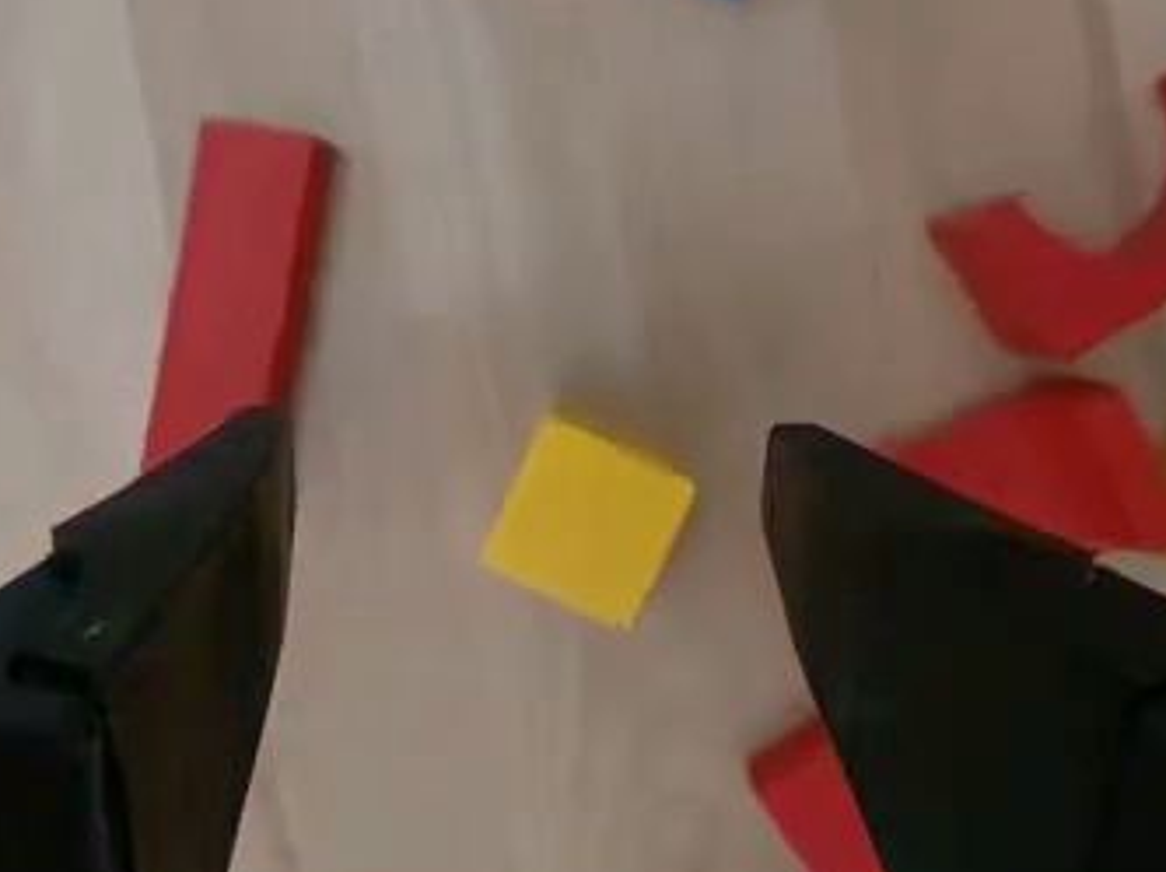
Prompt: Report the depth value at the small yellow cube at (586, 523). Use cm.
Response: 20.2 centimetres

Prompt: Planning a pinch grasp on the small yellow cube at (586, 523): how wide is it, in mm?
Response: 30 millimetres

